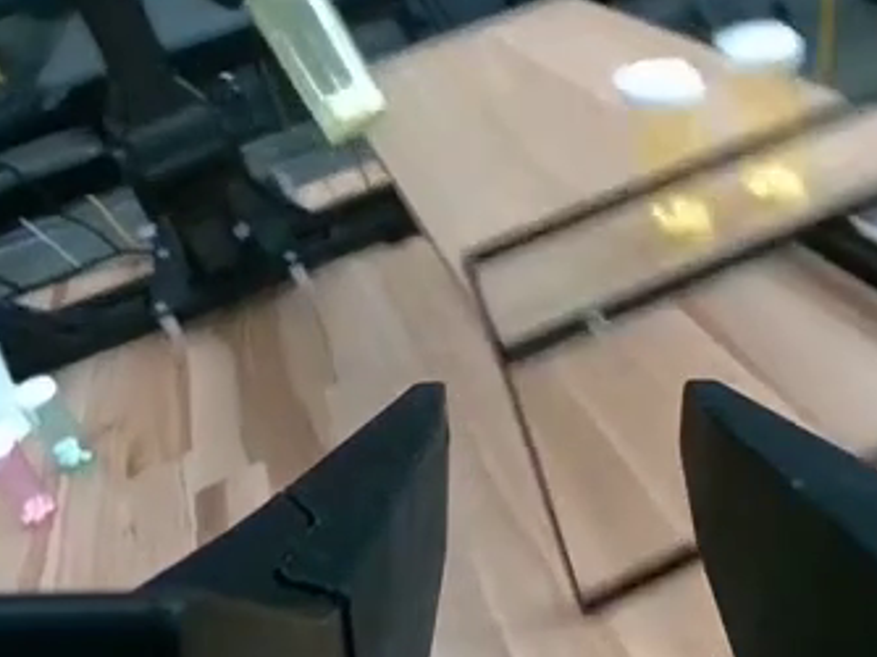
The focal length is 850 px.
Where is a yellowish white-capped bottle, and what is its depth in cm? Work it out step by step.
Pixel: (298, 17)
Edges: (271, 49), (336, 16)
Size in the image = sqrt((336 - 271)^2 + (49 - 16)^2) = 73 px
Actual size ≈ 2.1 cm
Depth = focal length * actual size / size in the image = 850 * 2.1 / 73 = 24.5 cm
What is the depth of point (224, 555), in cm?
6.2
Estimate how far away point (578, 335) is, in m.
0.291
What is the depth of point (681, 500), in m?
0.396
